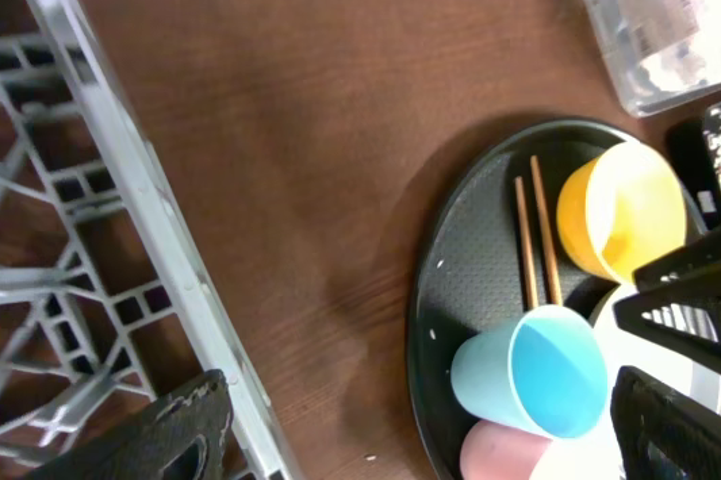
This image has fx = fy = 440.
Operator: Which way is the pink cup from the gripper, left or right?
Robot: Right.
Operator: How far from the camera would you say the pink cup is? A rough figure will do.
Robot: About 0.27 meters.
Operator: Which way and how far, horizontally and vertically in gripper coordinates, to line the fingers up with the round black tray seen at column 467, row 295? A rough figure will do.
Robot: Right 0.03 meters, down 0.11 meters.
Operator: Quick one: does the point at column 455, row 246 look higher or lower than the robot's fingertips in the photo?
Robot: Higher.
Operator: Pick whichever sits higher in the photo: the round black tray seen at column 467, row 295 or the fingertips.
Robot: The round black tray seen at column 467, row 295.
